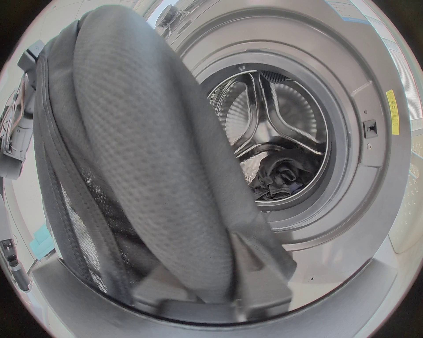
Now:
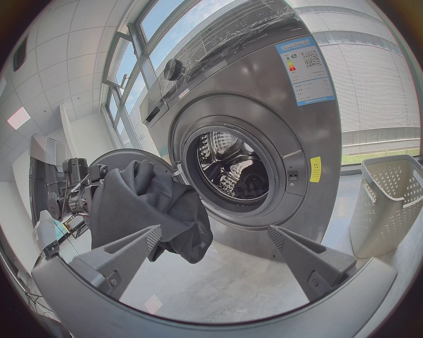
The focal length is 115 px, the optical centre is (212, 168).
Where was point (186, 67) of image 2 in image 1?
[185, 6]
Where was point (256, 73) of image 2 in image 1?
out of view
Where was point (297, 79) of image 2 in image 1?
out of view
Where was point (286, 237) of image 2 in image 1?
on the gripper
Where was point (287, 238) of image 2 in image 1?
on the gripper
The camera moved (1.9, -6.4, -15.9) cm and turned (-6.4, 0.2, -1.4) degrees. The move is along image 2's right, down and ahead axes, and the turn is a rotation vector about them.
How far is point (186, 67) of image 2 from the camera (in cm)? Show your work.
In image 1: (185, 6)
Lens distortion: too large to triangulate
Depth by eye ~ 20.5 cm
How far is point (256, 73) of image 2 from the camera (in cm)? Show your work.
In image 1: out of view, so can't triangulate
Depth by eye ~ 15.2 cm
